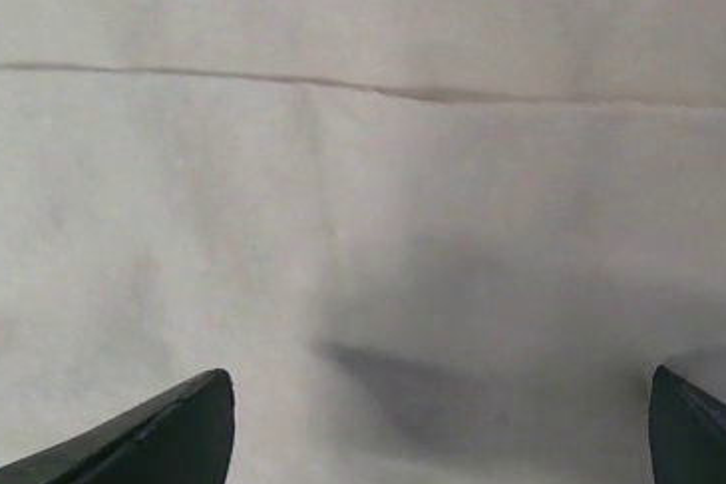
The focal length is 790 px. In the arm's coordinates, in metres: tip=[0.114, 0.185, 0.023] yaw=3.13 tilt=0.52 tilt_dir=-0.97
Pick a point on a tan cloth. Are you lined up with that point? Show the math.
Tan cloth: at (434, 128)
Where the gripper would land: (464, 352)
Gap right in the picture ≈ -0.005 m
Gap up in the picture ≈ 0.046 m
Picture right, in the arm's axes = (cos(yaw), sin(yaw)) = (cos(3.13), sin(3.13)) = (-1.000, 0.012)
Picture up, in the arm's axes = (-sin(yaw), cos(yaw)) = (-0.012, -1.000)
Move = gap right × picture right + gap up × picture up = -0.005 × (-1.000, 0.012) + 0.046 × (-0.012, -1.000) = (0.004, -0.046) m
Goal = tip + move = (0.114, 0.185) + (0.004, -0.046) = (0.118, 0.139) m
Distance to move = √(0.004² + (-0.046)²) = 0.046 m
Lined up (within 0.02 m)? 0.046 ≥ 0.02, so no
